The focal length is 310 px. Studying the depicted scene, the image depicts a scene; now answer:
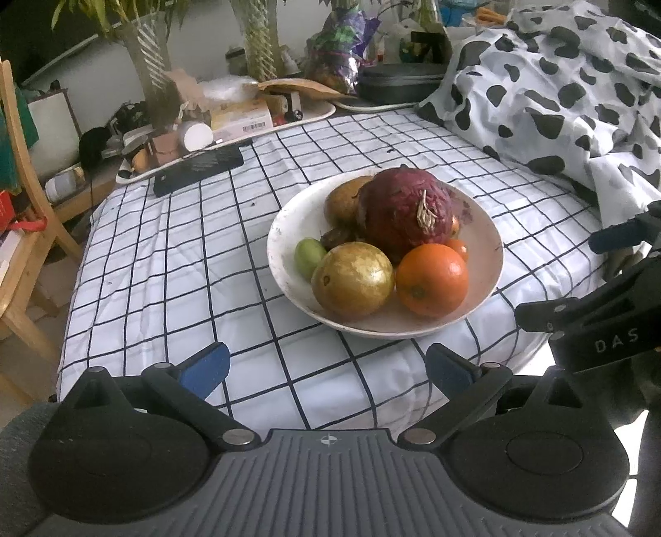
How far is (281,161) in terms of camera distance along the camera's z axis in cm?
41.7

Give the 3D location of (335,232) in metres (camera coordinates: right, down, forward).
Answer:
(0.006, -0.036, 0.264)

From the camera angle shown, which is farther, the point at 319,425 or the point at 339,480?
the point at 319,425

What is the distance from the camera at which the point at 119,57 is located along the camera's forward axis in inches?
26.93

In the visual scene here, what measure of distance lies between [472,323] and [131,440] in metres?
0.23

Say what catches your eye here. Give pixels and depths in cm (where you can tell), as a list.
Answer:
- wooden chair (25, 256)
- brownish fruit (345, 202): 26.8 cm
- small green fruit (309, 254): 24.2 cm

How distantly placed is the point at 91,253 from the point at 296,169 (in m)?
0.31

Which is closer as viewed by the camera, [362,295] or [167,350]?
[362,295]

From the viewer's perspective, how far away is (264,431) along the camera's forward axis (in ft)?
0.59

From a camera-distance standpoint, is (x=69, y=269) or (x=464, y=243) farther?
(x=69, y=269)

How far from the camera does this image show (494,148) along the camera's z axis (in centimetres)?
39.6

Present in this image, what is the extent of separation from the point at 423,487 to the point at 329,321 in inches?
6.01

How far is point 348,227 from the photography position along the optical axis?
0.27 meters

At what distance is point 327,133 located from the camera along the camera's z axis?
1.542 feet

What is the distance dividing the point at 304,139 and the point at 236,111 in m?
0.16

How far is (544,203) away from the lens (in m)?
0.31

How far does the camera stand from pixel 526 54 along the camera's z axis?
38.9cm

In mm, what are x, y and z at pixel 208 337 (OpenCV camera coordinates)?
(-96, 51, 232)
